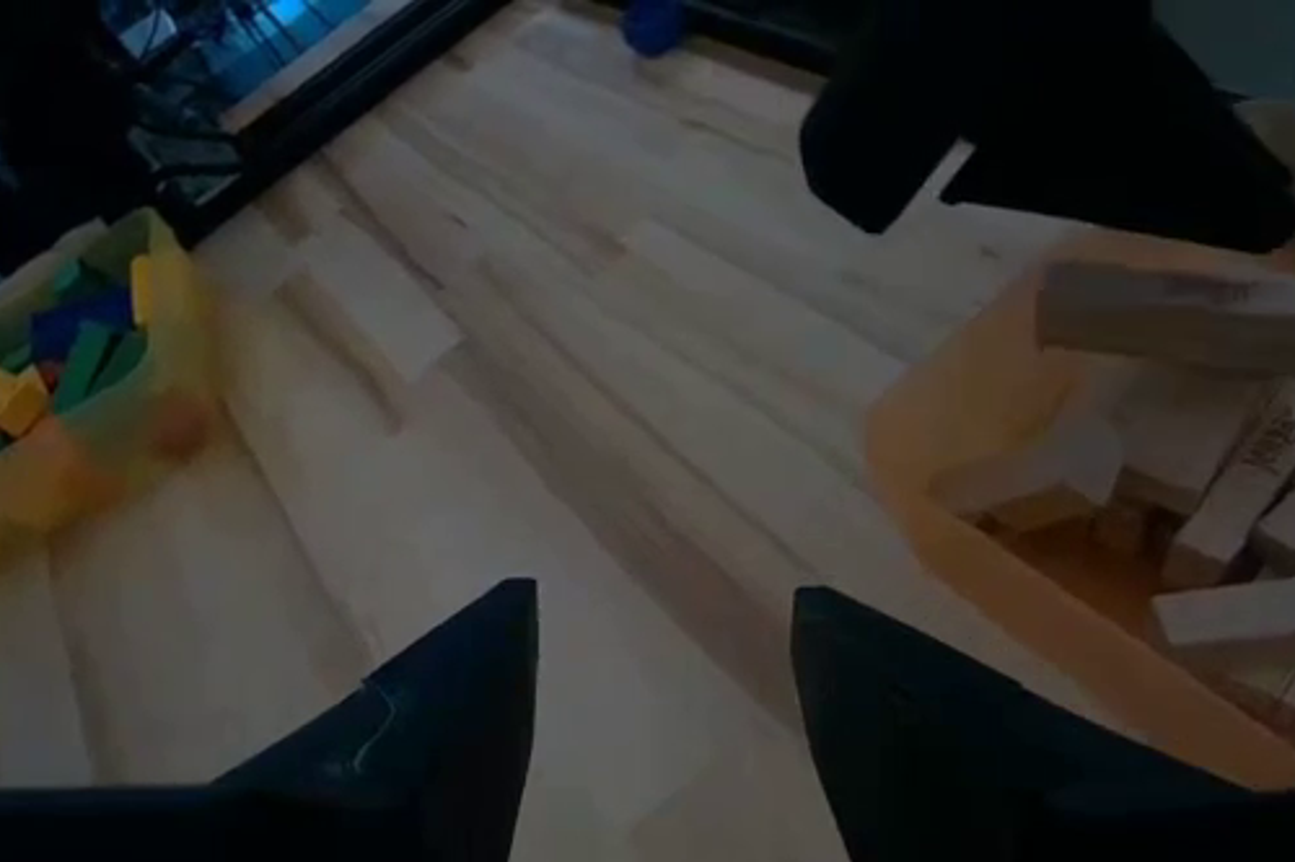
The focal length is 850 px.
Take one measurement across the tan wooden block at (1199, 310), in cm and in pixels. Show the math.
True size ≈ 2.5 cm
Edges: (1196, 364), (1202, 276)
Apparent size = √((1202 - 1196)² + (364 - 276)²) = 88 px
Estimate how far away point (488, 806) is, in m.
0.08
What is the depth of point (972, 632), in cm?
27.9
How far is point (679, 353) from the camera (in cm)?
40.1
